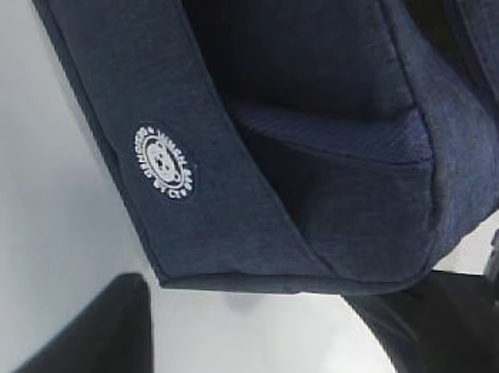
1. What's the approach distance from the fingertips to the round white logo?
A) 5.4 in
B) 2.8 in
A
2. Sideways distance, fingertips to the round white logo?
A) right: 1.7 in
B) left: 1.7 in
B
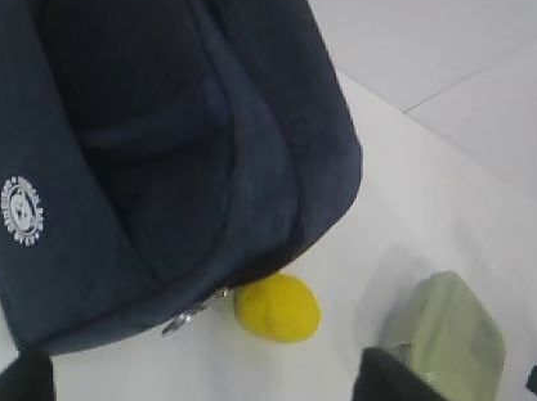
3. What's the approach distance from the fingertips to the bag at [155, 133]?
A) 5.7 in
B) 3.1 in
A
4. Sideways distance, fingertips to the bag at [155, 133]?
Left: 0.7 in
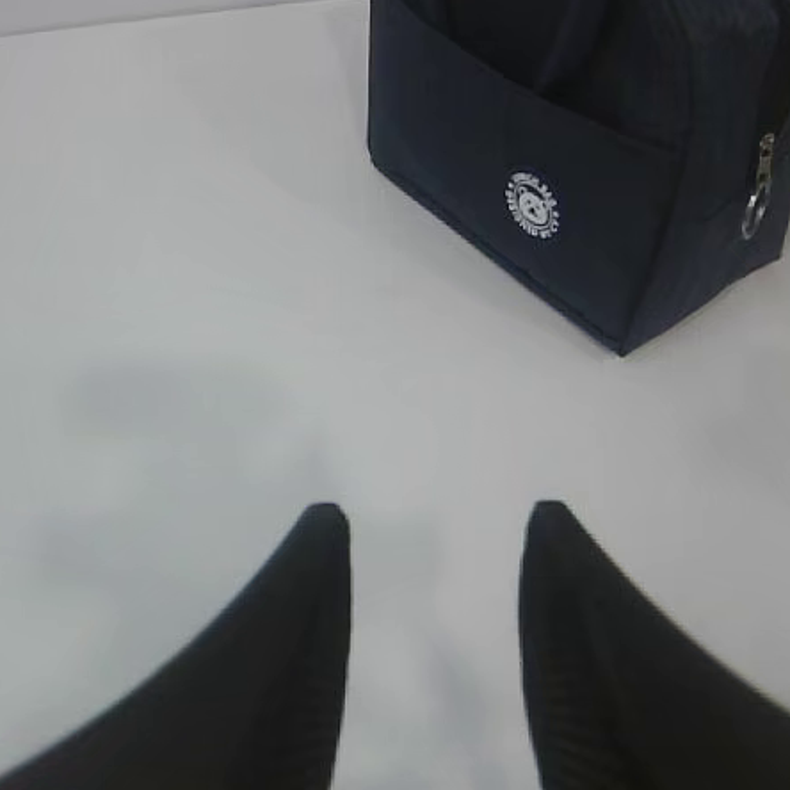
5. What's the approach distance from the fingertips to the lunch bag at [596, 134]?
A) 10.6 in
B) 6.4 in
A
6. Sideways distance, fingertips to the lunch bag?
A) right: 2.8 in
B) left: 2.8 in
A
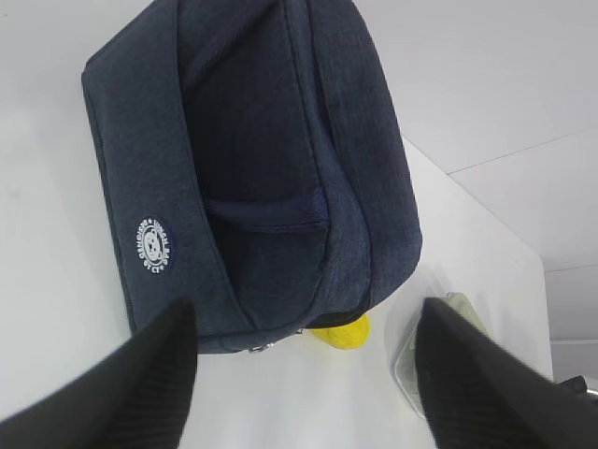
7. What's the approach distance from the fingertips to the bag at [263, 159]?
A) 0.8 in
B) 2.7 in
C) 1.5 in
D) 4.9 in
D
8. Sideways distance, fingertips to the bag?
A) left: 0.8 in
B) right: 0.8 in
A
